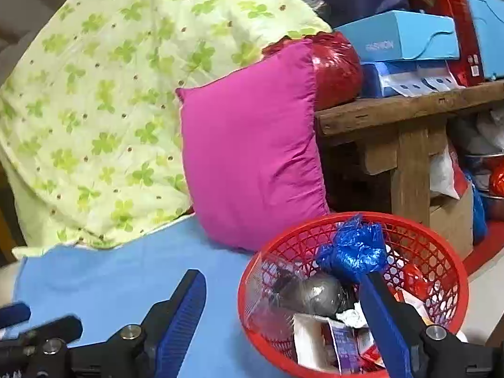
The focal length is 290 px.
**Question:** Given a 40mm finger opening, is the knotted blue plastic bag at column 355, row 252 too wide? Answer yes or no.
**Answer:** Yes

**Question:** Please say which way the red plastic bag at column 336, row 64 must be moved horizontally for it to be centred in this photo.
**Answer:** Left

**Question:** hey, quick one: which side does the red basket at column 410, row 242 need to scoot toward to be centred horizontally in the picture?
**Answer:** Left

